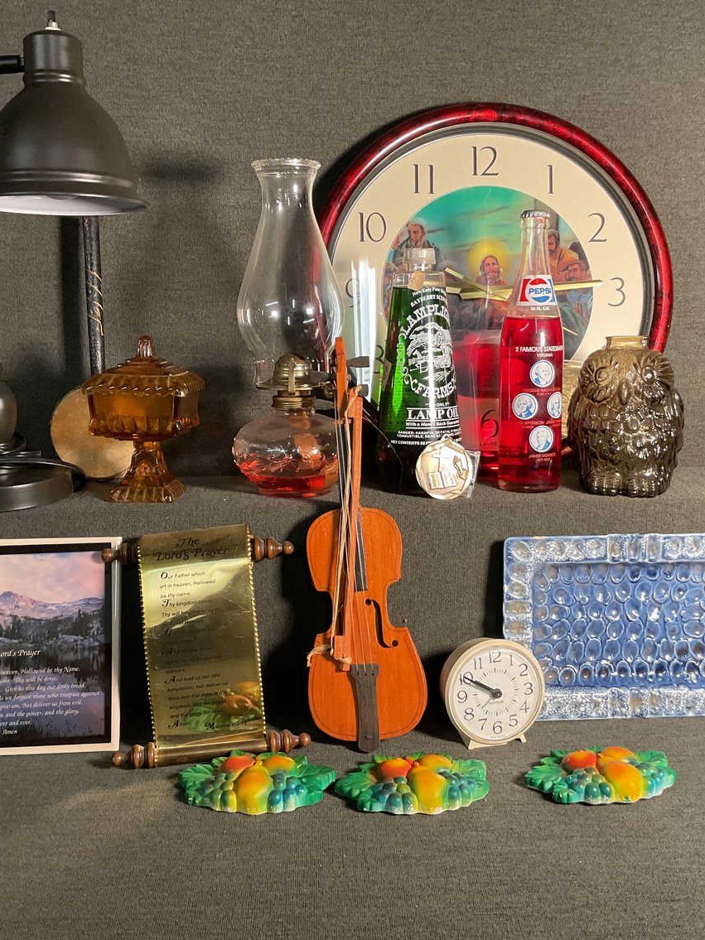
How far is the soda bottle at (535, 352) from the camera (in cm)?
109.4
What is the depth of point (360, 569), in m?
0.986
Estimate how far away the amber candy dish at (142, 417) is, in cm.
107.2
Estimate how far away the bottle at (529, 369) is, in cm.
109.4
